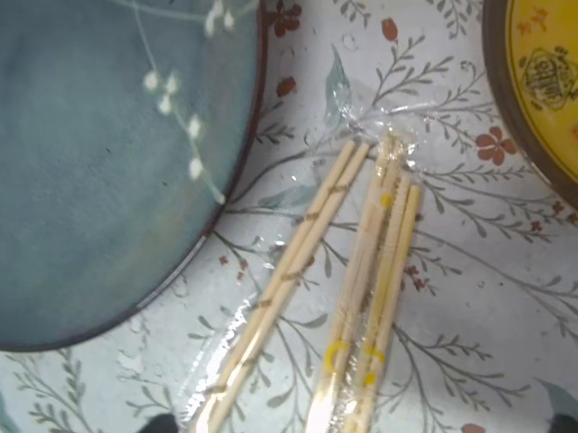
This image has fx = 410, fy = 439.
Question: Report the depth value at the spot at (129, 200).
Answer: Close to 19.2 centimeters.

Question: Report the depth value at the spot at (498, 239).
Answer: Close to 14.3 centimeters.

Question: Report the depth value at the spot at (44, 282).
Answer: Close to 19.9 centimeters.

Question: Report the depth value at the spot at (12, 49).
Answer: Close to 22.4 centimeters.

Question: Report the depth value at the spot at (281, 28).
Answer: Close to 18.2 centimeters.

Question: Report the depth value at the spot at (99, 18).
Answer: Close to 20.7 centimeters.

